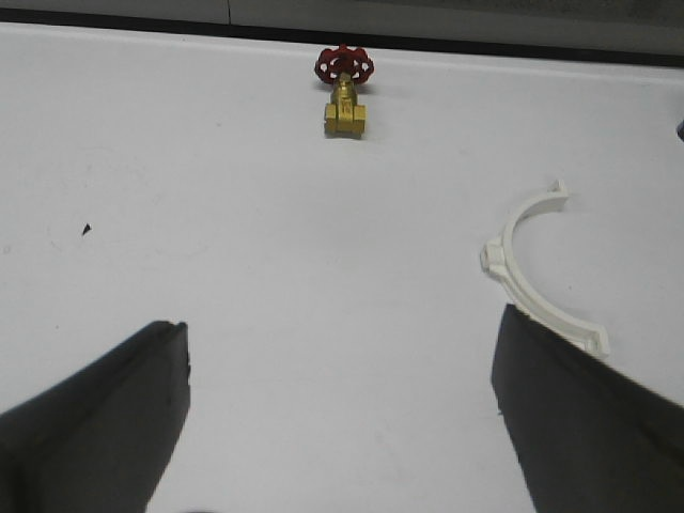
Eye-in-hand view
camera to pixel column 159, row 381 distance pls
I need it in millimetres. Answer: around 95mm
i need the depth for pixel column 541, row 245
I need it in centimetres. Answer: around 41.1cm
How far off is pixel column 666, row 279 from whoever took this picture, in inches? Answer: around 15.9in
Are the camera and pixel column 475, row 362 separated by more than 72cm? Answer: nope
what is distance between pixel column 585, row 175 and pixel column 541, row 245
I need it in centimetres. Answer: around 9.3cm
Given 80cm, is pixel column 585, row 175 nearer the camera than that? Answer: yep
